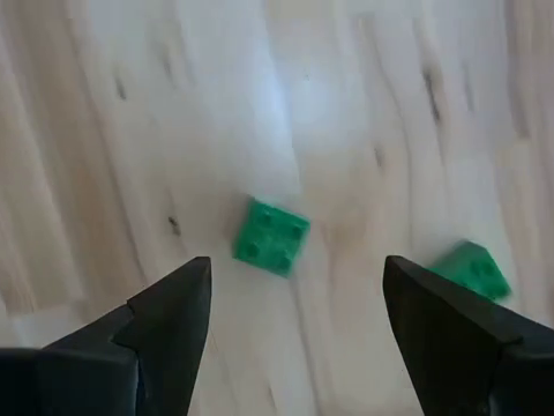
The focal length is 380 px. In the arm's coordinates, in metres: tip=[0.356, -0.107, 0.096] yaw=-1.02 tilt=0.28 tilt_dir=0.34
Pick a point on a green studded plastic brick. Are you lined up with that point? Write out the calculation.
Green studded plastic brick: pixel (274, 231)
Where the gripper would land: (270, 233)
Offset right in the image ≈ 0.002 m
Offset up in the image ≈ 0.000 m
Image right, in the arm's axes = (cos(yaw), sin(yaw)) = (cos(-1.02), sin(-1.02)) = (0.523, -0.852)
Image up, in the arm's axes = (-sin(yaw), cos(yaw)) = (0.852, 0.523)
Move = offset right · image right + offset up · image up = 0.002 · (0.523, -0.852) + 0.000 · (0.852, 0.523) = (0.001, -0.002) m
Goal = tip + move = (0.356, -0.107) + (0.001, -0.002) = (0.357, -0.109) m
Distance to move = √(0.001² + (-0.002)²) = 0.002 m
Lined up (within 0.02 m)? 0.002 < 0.02, so yes
